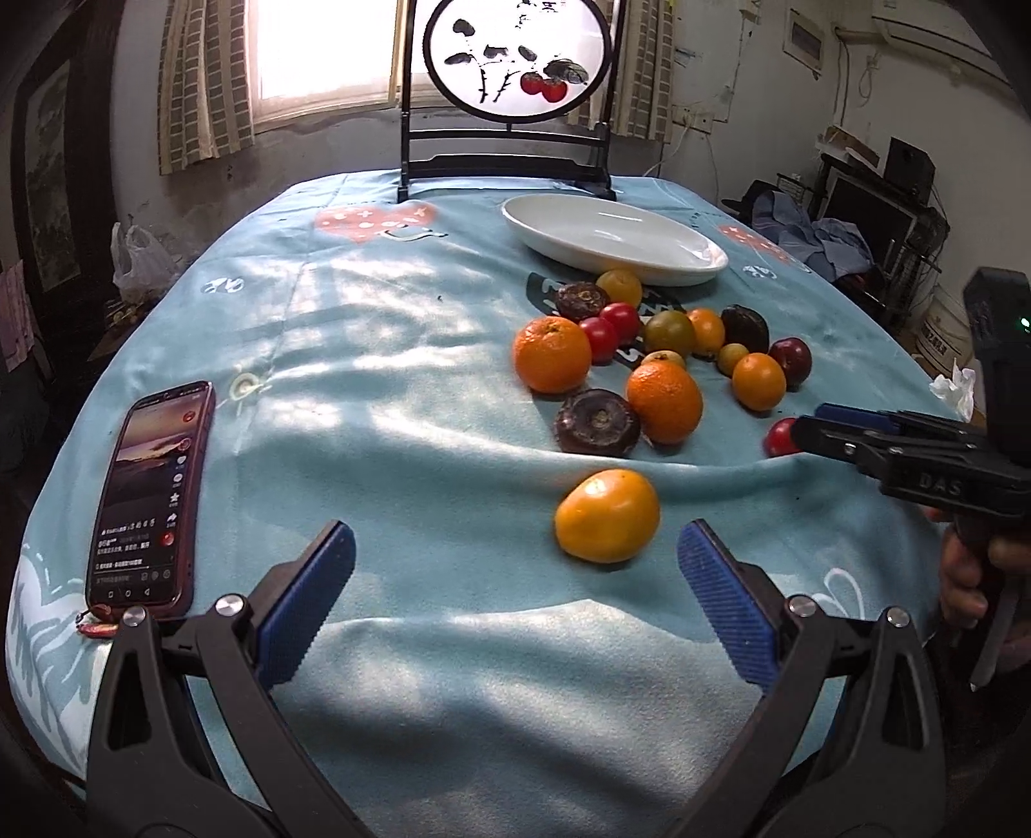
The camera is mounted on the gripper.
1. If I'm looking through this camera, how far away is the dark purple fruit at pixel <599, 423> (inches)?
It's about 7.5 inches away.
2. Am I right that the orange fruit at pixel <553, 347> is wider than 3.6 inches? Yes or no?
no
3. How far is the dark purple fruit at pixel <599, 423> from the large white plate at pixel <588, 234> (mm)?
approx 336 millimeters
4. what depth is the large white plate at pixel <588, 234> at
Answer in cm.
Its depth is about 44.2 centimeters.
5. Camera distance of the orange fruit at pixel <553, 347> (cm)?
Depth: 21.3 centimeters.
